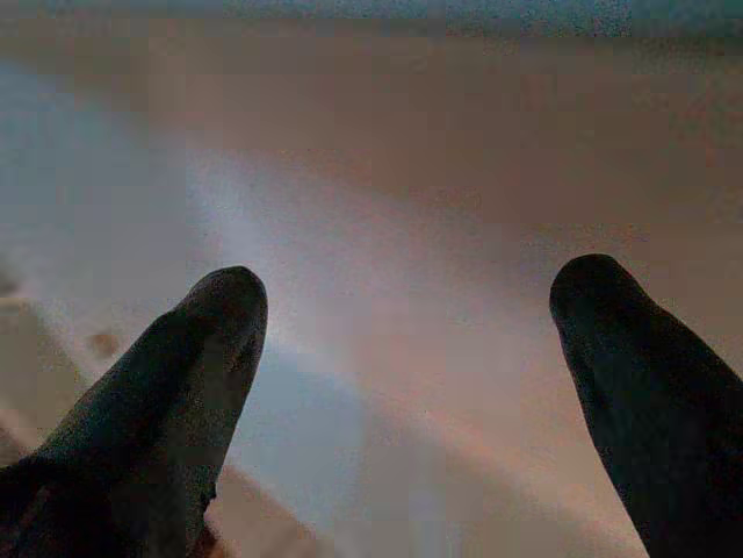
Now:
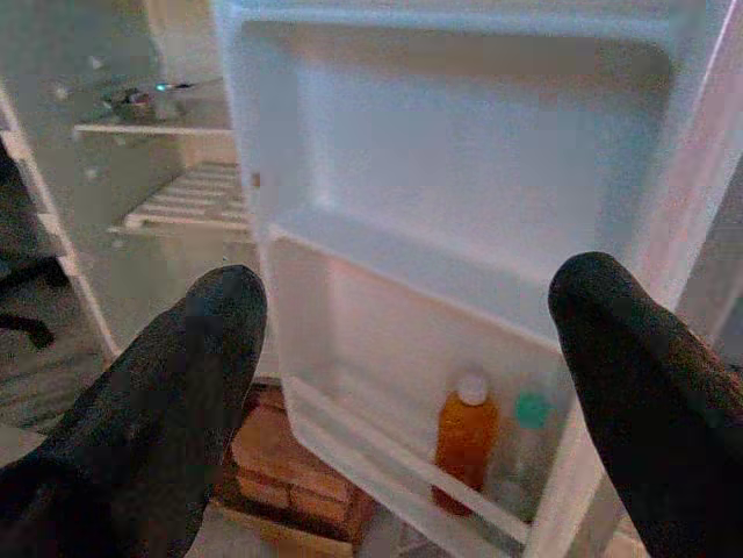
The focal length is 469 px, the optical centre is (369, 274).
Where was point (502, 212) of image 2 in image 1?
hidden
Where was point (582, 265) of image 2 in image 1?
on the gripper
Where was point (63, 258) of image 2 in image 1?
out of view
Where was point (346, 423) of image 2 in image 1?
out of view
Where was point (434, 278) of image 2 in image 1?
out of view
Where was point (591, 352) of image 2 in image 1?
on the gripper
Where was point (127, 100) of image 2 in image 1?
out of view
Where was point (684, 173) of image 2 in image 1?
out of view
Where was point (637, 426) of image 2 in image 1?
on the gripper
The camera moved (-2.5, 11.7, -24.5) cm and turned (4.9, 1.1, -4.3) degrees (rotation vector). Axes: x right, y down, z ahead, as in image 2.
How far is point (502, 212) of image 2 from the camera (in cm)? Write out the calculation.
In image 1: hidden, so can't triangulate
Estimated depth ≈ 36.6 cm
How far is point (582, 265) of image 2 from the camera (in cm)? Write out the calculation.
In image 1: it moves with the camera, so can't triangulate
Estimated depth ≈ 9.6 cm
